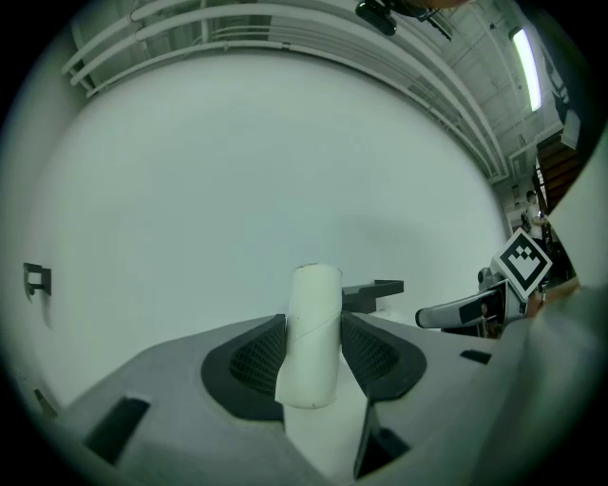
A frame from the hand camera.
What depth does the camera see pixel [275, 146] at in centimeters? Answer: 32.7cm
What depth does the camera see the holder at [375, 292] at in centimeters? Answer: 22.4cm
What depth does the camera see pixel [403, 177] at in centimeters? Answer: 45.8cm
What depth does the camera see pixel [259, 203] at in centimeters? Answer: 28.8cm
